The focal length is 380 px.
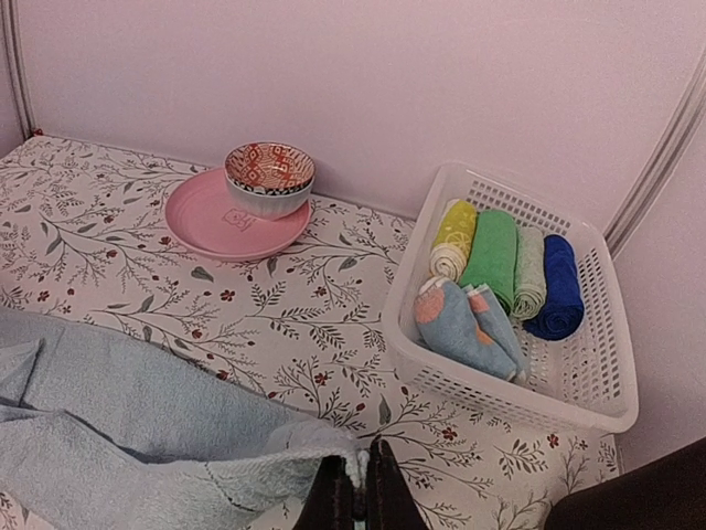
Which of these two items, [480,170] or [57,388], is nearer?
[57,388]

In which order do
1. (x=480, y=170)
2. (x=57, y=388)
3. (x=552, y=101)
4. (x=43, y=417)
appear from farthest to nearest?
(x=480, y=170), (x=552, y=101), (x=57, y=388), (x=43, y=417)

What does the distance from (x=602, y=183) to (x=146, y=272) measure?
2.147 feet

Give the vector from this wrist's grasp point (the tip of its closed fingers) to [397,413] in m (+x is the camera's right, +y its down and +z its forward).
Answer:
(0.040, 0.094, 0.250)

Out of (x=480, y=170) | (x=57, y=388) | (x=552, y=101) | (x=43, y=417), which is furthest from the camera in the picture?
(x=480, y=170)

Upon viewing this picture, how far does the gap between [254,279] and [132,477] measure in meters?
0.255

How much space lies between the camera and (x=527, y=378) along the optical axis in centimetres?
36.7

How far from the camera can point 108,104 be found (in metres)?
0.541

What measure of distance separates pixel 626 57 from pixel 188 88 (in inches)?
25.27

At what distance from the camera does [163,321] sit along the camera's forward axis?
36.1cm

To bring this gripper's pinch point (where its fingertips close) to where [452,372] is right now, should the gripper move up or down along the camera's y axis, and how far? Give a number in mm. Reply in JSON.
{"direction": "down", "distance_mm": 30}

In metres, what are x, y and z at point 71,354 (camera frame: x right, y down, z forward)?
(-0.293, 0.095, 0.303)

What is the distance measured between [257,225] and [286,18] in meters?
0.285

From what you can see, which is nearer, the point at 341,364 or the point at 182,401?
the point at 182,401

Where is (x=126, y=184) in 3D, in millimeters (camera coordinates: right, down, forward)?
(-360, -122, 509)

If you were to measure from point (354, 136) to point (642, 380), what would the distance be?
1.787ft

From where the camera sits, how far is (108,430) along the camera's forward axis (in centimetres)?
26.5

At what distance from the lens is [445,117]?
1.582ft

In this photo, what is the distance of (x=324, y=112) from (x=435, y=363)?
0.388 metres

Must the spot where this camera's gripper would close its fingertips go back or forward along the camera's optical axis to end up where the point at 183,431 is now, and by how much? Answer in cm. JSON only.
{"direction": "forward", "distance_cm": 19.3}

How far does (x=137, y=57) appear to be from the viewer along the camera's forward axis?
0.478m

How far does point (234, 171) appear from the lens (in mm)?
472

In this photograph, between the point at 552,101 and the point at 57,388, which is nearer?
the point at 57,388

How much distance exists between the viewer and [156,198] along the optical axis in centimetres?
49.9

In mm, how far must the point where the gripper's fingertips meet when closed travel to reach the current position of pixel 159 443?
270

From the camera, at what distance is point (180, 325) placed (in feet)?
1.194

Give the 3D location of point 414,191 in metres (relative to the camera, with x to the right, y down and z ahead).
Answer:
(0.091, -0.109, 0.570)
